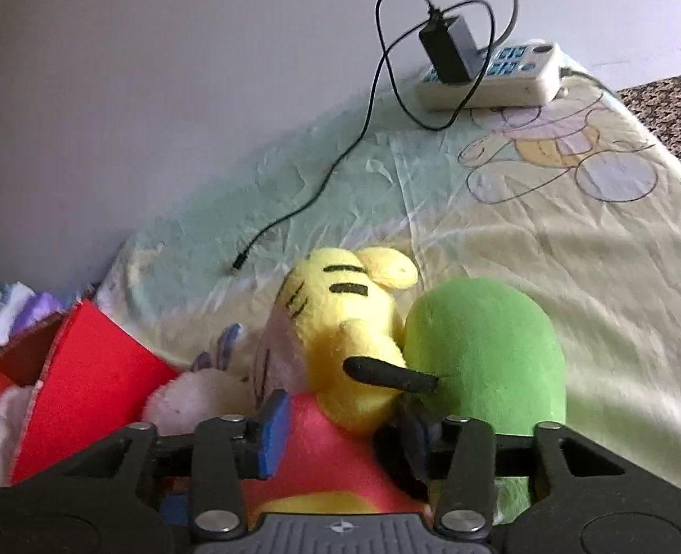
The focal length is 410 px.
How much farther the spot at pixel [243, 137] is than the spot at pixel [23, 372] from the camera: 9.3 inches.
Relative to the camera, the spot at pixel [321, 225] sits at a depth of 15.4 inches.
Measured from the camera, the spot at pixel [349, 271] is 7.2 inches away.
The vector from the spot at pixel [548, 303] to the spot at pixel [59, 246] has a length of 35.6 inches.
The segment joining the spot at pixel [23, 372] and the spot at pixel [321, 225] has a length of 14.4 inches.
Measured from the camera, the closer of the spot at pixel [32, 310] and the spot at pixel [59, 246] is the spot at pixel [32, 310].
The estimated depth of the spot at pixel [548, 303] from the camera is 8.6 inches.
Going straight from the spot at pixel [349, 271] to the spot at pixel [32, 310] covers 30.3 inches.
